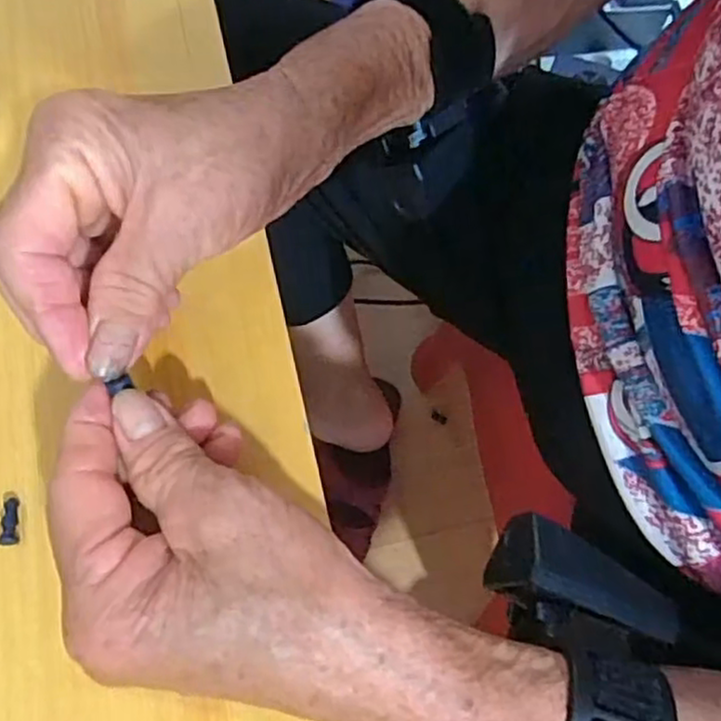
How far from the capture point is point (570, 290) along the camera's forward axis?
312 millimetres

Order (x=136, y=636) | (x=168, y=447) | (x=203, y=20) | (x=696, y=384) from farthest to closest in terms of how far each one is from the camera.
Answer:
(x=203, y=20) > (x=696, y=384) > (x=168, y=447) > (x=136, y=636)

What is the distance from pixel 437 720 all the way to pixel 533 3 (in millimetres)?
273

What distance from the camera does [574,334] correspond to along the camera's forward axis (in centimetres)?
30.7

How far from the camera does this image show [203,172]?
8.64 inches

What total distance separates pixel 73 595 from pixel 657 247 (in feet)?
0.734

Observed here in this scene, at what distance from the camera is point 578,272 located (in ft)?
1.017

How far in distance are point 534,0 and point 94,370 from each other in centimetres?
23.1

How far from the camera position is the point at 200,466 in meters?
0.209

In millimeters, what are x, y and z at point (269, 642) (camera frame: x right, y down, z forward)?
(-24, 74, 185)

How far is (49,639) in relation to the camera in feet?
0.787

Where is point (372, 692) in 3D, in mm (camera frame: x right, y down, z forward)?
(3, 89, 188)

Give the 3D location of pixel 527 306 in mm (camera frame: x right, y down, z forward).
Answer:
(102, -33, 425)

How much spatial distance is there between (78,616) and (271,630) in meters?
0.051

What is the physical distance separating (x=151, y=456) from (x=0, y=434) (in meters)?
0.091

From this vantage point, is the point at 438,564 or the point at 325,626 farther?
the point at 438,564

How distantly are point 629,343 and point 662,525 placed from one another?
80 mm

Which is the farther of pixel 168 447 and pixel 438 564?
pixel 438 564

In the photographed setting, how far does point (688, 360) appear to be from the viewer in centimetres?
24.4

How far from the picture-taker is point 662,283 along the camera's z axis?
0.252 meters

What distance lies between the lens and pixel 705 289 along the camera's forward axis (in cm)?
23.7

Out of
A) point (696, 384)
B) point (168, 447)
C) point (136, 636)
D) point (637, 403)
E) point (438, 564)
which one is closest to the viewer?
point (136, 636)

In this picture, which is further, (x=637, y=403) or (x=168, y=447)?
(x=637, y=403)
